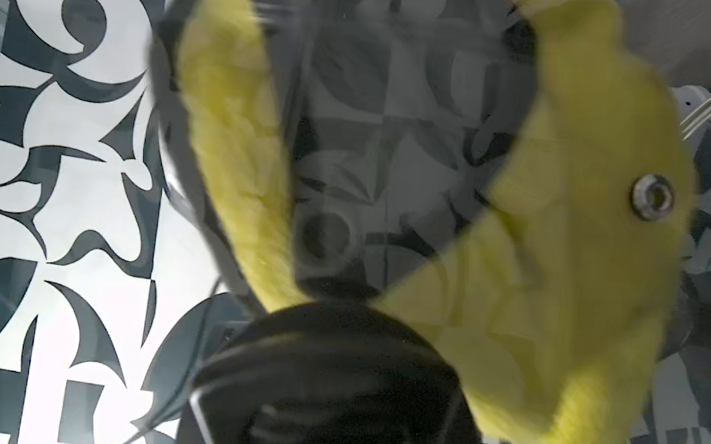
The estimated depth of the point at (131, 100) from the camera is 82.3 cm.
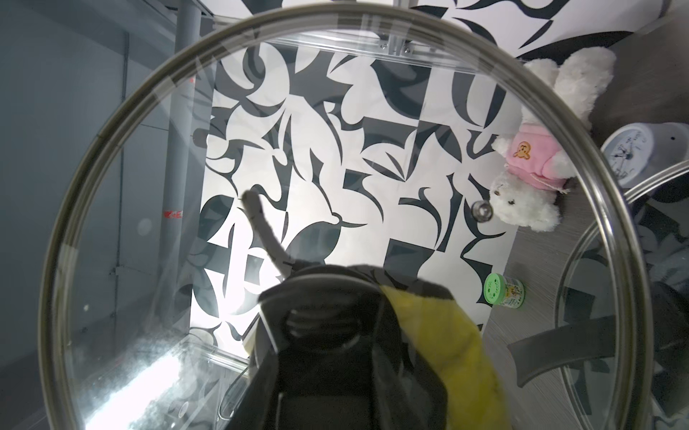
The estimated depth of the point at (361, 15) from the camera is 11.7 cm.
